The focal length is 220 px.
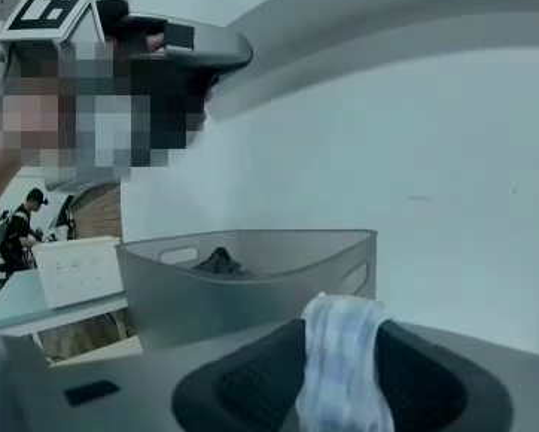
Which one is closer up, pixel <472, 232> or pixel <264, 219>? pixel <472, 232>
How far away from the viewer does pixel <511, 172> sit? approximately 228 mm
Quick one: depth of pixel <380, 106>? approximately 382 mm
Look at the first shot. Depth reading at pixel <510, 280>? approximately 236 mm
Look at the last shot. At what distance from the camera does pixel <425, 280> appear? approximately 348 mm
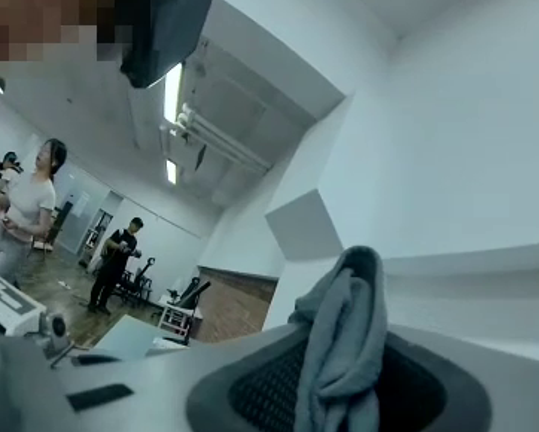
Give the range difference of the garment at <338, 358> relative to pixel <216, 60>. approximately -1949 mm
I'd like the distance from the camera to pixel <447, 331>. approximately 368 mm
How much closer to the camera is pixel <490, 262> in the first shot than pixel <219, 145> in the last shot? 2568 mm
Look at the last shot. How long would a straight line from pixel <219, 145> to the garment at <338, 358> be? approximately 2973 mm
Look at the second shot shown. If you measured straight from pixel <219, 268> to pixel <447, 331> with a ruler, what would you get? approximately 2396 mm
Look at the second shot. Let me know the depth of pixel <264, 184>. approximately 2692 mm
